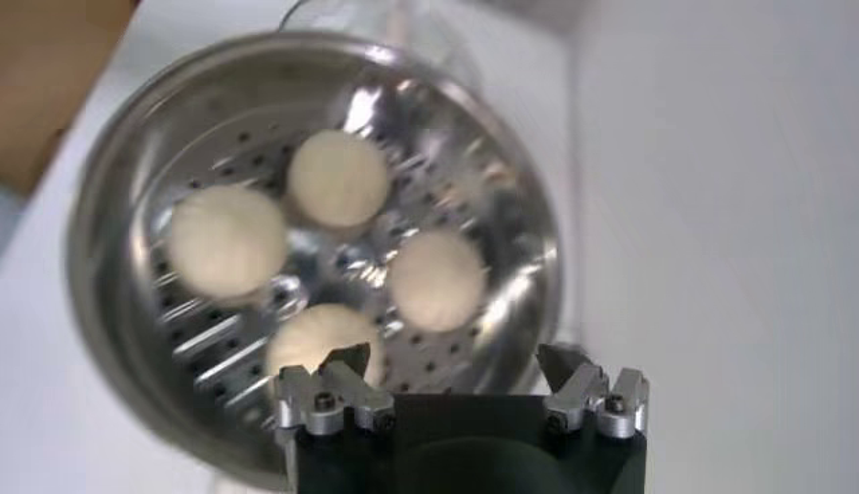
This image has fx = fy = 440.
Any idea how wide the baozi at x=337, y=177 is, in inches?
2.9 inches.
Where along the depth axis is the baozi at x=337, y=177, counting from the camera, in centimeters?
31.4 centimeters.
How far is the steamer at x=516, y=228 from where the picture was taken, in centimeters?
35.6 centimeters.
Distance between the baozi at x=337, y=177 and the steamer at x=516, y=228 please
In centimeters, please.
14.6 centimeters.
